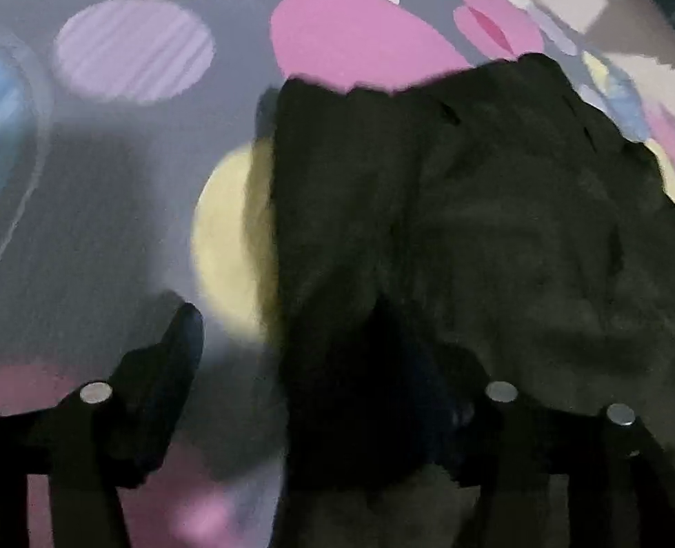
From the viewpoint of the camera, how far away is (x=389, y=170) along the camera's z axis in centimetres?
15.4

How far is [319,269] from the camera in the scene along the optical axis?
0.424 feet

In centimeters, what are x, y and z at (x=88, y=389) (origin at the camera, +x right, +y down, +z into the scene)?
(-5.0, 2.6, 7.4)

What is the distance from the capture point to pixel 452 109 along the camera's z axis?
0.201 m

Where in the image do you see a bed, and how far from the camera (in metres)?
[136, 199], 0.133 metres

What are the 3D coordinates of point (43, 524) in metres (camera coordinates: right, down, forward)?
(-0.077, 0.074, 0.081)

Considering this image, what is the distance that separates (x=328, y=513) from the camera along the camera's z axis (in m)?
0.112

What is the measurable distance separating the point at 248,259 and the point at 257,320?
0.87 inches

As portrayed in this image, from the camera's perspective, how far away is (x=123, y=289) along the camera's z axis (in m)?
0.120

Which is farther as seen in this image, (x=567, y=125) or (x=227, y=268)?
(x=567, y=125)

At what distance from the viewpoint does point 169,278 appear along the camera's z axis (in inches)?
5.07

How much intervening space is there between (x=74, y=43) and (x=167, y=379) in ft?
0.522

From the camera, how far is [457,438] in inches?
2.99

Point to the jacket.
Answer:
[494, 227]

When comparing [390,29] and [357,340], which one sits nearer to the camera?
[357,340]

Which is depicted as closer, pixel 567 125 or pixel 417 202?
pixel 417 202

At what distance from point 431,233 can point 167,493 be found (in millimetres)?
120

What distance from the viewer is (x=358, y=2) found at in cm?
25.3

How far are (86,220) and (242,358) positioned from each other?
0.225 ft
